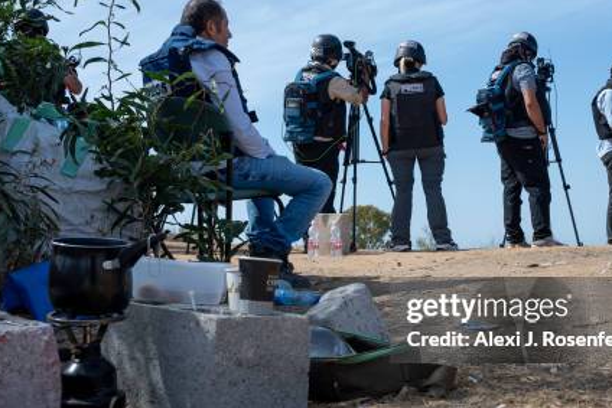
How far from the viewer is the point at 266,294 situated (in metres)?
3.21

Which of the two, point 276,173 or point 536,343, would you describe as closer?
point 536,343

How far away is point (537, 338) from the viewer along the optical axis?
14.2ft

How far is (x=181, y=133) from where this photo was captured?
188 inches

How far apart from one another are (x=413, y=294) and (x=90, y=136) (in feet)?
7.12

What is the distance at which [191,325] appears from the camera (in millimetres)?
3002

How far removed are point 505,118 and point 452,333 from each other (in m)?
3.97

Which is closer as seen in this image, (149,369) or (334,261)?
(149,369)

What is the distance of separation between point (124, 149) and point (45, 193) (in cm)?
45

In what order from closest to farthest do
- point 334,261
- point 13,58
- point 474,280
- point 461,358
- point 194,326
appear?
point 194,326 < point 461,358 < point 13,58 < point 474,280 < point 334,261

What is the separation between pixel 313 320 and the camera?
12.2 ft

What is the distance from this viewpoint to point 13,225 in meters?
4.11

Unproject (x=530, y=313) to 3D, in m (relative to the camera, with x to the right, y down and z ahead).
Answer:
(1.17, 0.57, 4.80)

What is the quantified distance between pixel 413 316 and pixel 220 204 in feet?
3.99

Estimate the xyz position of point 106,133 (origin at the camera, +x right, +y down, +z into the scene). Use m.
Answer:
(-0.99, -0.35, 4.57)

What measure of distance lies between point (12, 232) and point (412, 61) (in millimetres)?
5125

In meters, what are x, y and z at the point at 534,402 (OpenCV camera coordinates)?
(0.76, 0.66, 3.05)

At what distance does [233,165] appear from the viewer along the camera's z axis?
16.8 ft

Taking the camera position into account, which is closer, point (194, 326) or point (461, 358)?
point (194, 326)

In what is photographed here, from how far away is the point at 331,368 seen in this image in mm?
3321

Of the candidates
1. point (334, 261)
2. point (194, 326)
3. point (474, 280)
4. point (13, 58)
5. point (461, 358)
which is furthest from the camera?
point (334, 261)

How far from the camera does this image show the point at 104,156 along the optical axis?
452 cm

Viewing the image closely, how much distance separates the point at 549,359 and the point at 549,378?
424 millimetres
